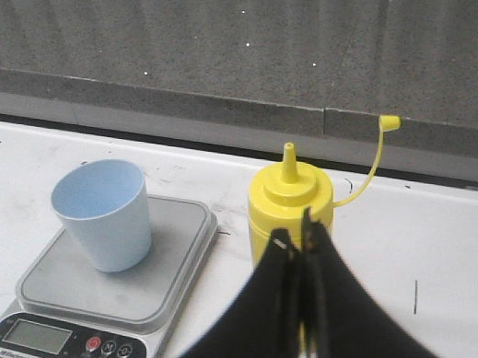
Question: Would the cup sit on the right once the photo is rotated through 180 degrees?
Answer: yes

Question: In standard image coordinates, is the x value of the cup less than half the image width?
Answer: yes

